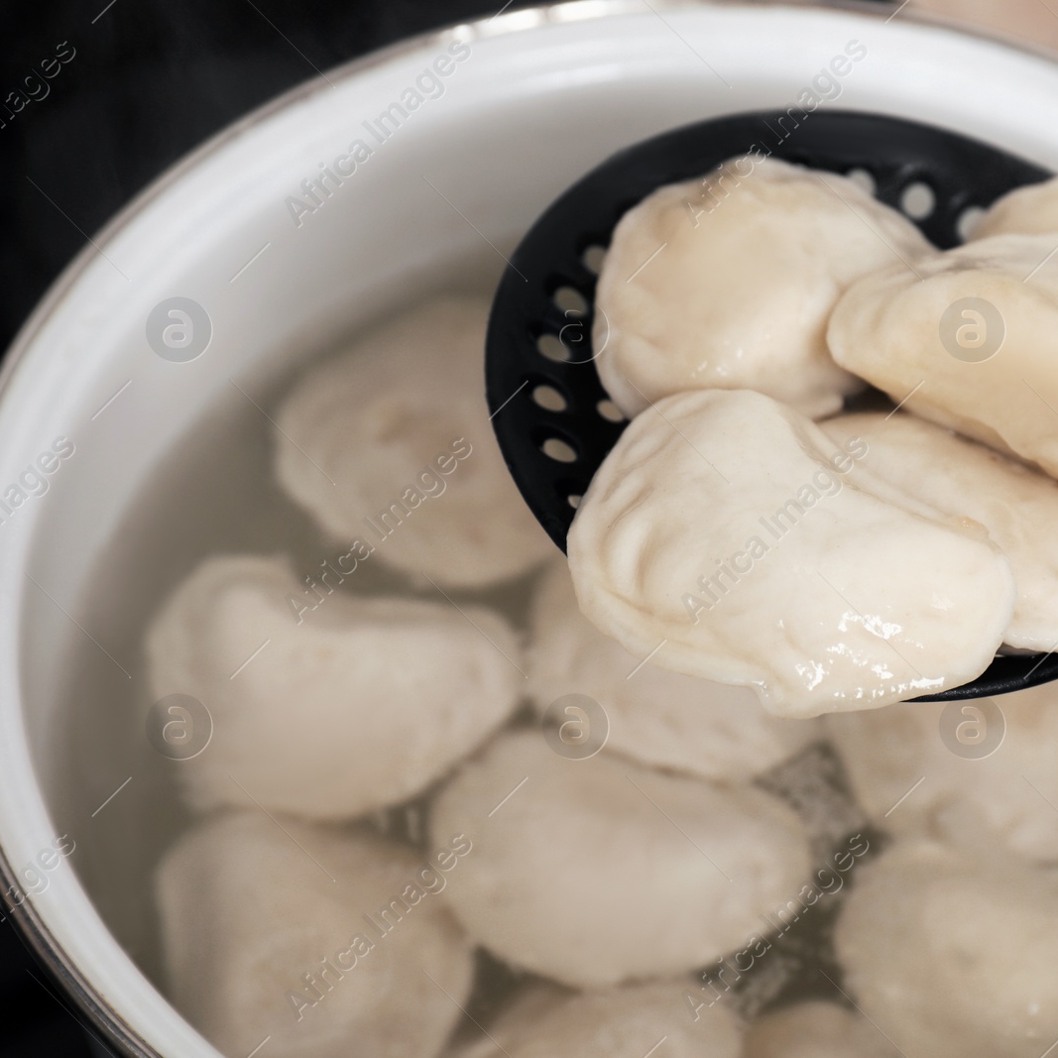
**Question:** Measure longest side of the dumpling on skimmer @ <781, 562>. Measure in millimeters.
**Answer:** The span of the dumpling on skimmer @ <781, 562> along its longest direction is 61 millimeters.

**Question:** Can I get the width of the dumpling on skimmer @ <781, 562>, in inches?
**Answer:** The dumpling on skimmer @ <781, 562> is approximately 1.5 inches in width.

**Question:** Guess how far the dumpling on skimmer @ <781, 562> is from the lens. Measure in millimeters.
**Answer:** In camera coordinates, the dumpling on skimmer @ <781, 562> has a depth of 231 millimeters.

